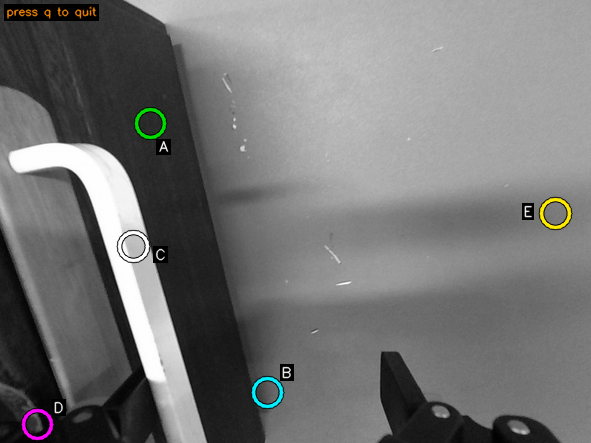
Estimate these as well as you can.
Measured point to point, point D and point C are 6.2cm apart.
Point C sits 11.9cm from the camera.
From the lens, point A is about 20.4cm away.
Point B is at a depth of 30.3cm.
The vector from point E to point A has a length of 25.5cm.
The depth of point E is 22.6cm.
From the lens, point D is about 11.2cm away.
